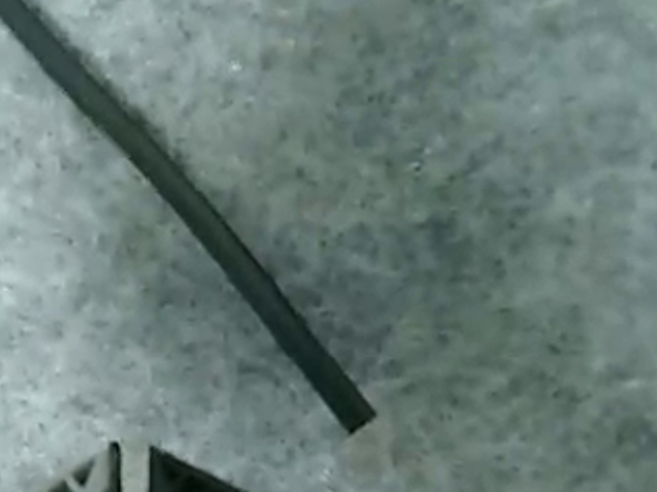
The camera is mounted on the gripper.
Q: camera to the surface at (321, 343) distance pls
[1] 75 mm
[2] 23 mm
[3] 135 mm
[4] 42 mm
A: 3
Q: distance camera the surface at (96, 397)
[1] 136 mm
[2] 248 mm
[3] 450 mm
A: 1
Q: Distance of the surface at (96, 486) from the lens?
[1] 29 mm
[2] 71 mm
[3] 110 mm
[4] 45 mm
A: 3
